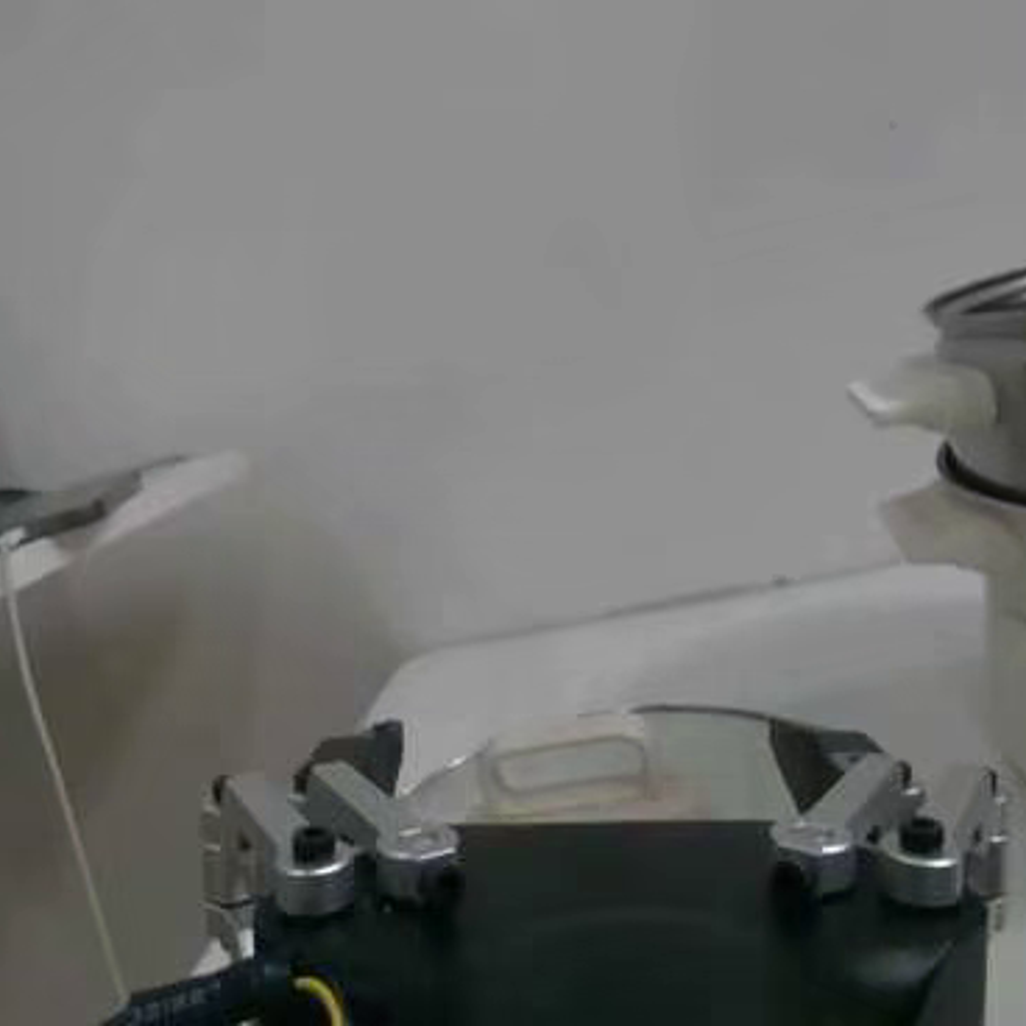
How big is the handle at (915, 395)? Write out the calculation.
Real size ≈ 5.6 cm
Endpoints: (851, 395), (993, 395)
Apparent size = 993 - 851 = 142 px
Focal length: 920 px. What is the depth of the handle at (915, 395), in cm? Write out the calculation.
Distance from the camera = focal length · real size / apparent size = 920 · 5.6 / 142 = 36.3 cm
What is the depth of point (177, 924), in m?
0.938
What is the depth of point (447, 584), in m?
0.794
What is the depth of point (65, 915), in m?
0.969
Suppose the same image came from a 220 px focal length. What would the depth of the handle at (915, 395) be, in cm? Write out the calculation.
Distance from the camera = focal length · real size / apparent size = 220 · 5.6 / 142 = 8.7 cm
